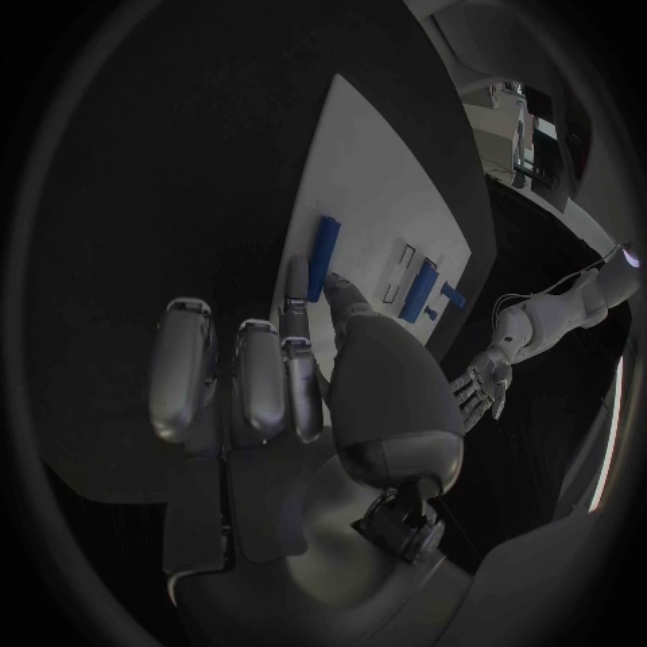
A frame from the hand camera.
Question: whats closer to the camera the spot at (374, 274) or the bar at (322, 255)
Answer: the bar at (322, 255)

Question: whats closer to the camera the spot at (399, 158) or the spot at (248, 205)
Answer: the spot at (248, 205)

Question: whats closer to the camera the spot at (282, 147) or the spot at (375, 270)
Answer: the spot at (282, 147)

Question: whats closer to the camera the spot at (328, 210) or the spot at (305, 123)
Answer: the spot at (305, 123)

